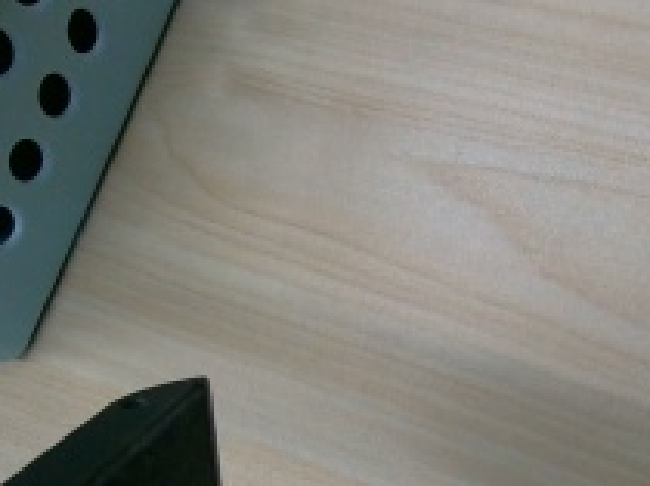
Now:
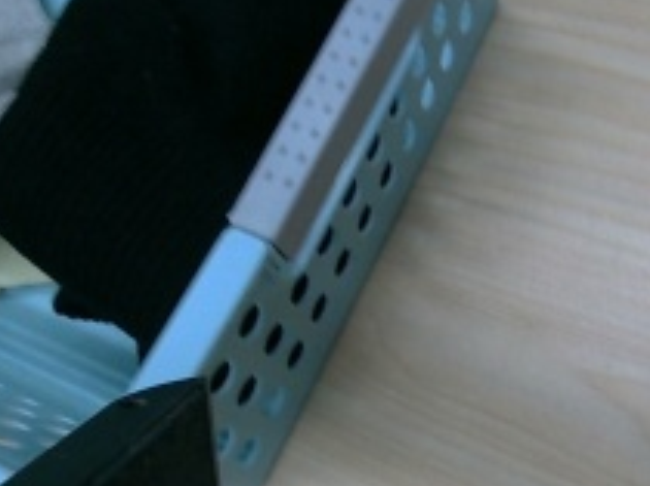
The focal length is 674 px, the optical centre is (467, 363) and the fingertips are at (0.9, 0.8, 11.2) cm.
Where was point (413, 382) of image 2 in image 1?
[212, 199]
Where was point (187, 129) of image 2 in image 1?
out of view
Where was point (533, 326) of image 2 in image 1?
[363, 111]
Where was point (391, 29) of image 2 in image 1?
out of view
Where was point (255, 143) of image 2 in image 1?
out of view
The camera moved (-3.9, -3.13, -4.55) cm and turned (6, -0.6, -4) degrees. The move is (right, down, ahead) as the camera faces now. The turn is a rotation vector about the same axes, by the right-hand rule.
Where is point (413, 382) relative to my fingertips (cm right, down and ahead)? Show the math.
In image 1: (212, 199)
Lens distortion: small
Corrected for the turn = (212, 199) rotated by (-6, 0.6, 4) degrees = (235, 256)
Shift in x = 235 - 413 = -178 px
Pixels from centre = 235 - 467 = -232 px
Depth = (focal length * move right - pixels from centre * move ahead) / shift = (674 * (-3.9) - (-232) * (-4.55)) / (-178) = (-2628.6 - 1055.6) / (-178) = -3684.2 / (-178) = 20.7 cm
Right of the camera = (x - centre x) * depth / focal length = (413 - 467) * 20.7 / 674 = -1.7 cm
Down from the camera = (y - centre y) * depth / focal length = (382 - 363) * 20.7 / 674 = 0.6 cm
Offset = (right, down, depth) - fingertips = (-1.7, 0.6, 20.7) - (0.9, 0.8, 11.2) = (-2.6, -0.2, 9.5) cm
Would the fingertips close on that exact spot? no
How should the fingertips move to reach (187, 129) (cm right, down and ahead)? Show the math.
In image 1: out of view, so can't triangulate
Depth ~ 18.8 cm
Right of the camera = (x - centre x) * depth / focal length = (187 - 467) * 18.8 / 674 = -7.8 cm
Down from the camera = (y - centre y) * depth / focal length = (129 - 363) * 18.8 / 674 = -6.5 cm
Offset = (right, down, depth) - fingertips = (-7.8, -6.5, 18.8) - (0.9, 0.8, 11.2) = (-8.7, -7.3, 7.6) cm
Would the fingertips close on that exact spot? no
